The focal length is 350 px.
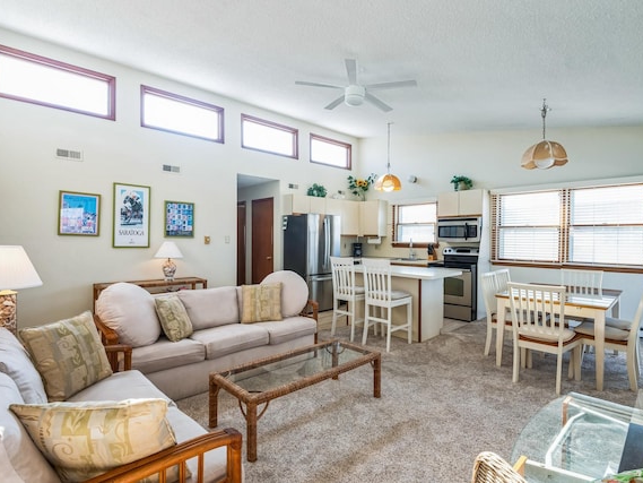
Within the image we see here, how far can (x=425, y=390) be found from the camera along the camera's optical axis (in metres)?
3.04

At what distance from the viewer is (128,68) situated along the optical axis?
4.32 m

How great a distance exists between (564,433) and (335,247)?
4.66m

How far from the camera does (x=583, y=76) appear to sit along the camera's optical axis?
3.36 metres

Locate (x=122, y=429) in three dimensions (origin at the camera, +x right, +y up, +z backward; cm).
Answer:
(-63, -60, -110)

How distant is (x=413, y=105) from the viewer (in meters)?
4.80

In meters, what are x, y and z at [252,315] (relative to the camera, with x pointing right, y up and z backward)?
(-0.72, -0.76, -3.61)

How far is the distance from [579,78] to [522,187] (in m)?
2.40

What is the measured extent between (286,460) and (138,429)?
1.24 metres

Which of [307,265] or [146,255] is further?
[307,265]

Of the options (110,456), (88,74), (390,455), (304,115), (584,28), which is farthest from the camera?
(304,115)

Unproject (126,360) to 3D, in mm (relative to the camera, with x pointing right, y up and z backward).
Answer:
(-1368, -831, -2414)

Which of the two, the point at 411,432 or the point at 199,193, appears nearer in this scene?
the point at 411,432

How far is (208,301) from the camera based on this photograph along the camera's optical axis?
348 centimetres

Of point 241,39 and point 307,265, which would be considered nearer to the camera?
point 241,39

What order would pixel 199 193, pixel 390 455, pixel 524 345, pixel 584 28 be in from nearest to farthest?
pixel 390 455
pixel 584 28
pixel 524 345
pixel 199 193

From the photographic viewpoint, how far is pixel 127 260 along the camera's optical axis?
4370 mm

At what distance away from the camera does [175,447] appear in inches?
48.2

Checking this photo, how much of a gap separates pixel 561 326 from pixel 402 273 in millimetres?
1756

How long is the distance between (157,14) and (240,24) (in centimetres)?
72

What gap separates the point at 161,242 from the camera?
15.3 ft

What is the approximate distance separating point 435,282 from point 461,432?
2501 mm

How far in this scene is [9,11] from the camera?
320 cm
